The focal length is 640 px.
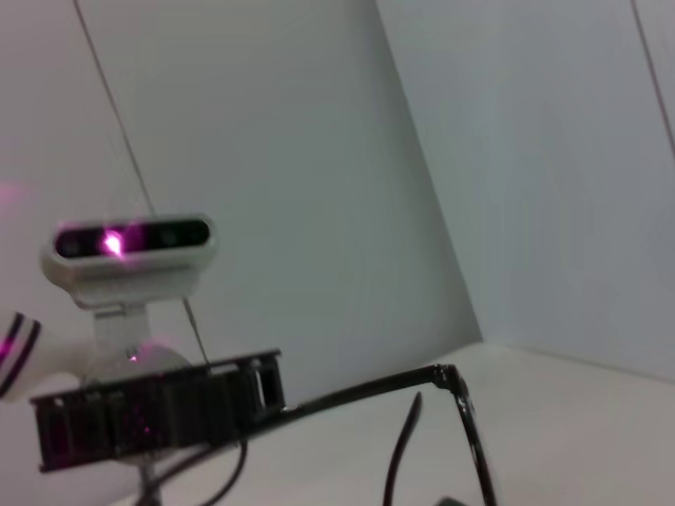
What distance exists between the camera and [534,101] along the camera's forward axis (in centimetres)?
65.0

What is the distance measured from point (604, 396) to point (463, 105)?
1.191 ft

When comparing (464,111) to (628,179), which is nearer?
(628,179)

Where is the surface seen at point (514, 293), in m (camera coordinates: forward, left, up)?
(0.819, -0.217, -0.050)

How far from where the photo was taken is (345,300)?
85.6 centimetres

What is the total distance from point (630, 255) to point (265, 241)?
421 millimetres

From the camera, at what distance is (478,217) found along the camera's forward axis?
32.70 inches

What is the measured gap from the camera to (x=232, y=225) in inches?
31.11

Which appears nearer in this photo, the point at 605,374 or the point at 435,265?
the point at 605,374

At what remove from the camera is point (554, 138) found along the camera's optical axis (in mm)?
641

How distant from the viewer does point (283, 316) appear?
2.702 feet

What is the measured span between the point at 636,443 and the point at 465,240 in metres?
0.393

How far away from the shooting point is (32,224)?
2.307ft

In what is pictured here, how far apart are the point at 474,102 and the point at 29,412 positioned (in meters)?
0.615

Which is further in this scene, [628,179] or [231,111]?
[231,111]

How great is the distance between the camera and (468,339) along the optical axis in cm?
93.4

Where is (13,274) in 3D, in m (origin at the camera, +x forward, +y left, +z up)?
(0.706, 0.363, -0.022)

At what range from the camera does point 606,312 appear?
667mm

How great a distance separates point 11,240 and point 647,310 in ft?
2.149

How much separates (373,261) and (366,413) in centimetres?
20.3

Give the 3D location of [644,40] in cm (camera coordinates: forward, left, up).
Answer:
(50.1, -23.3, 16.7)
